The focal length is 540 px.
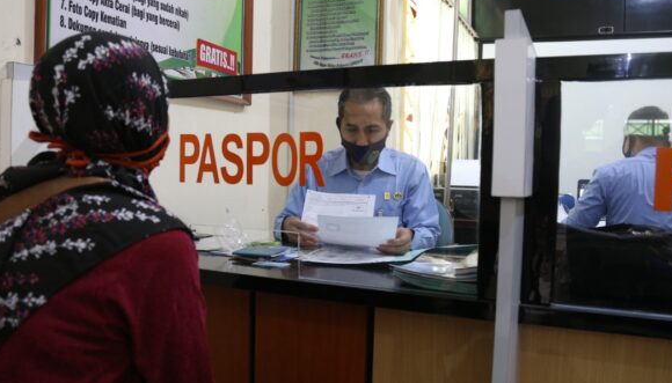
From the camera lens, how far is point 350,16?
308 cm

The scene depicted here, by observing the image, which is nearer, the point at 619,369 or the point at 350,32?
the point at 619,369

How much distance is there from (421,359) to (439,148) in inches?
30.3

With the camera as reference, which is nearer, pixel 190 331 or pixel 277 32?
pixel 190 331

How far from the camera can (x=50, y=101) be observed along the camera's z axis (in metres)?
0.69

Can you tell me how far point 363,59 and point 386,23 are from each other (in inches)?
12.3

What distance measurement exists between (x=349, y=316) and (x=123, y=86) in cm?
69

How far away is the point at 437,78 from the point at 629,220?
46 centimetres

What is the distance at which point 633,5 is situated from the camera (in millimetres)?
4395

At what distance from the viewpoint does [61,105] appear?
2.24 ft

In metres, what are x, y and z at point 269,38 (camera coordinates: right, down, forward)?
(-0.35, -0.81, 2.89)

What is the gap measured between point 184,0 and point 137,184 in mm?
1611

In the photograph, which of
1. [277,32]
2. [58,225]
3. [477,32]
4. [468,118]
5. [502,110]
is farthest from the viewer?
[477,32]

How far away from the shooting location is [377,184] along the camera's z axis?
53.5 inches

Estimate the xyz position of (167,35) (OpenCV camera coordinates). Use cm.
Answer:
(-63, -59, 203)

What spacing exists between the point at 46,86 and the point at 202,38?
5.37ft

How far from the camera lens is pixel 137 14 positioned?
187 centimetres

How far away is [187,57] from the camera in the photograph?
7.05 ft

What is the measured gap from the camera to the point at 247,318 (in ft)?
4.24

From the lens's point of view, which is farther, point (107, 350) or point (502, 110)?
point (502, 110)

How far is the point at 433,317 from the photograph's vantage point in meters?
1.11

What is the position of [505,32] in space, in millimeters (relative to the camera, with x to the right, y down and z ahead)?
(284, -266, 921)

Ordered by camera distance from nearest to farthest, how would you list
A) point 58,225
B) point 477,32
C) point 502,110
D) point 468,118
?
point 58,225, point 502,110, point 468,118, point 477,32
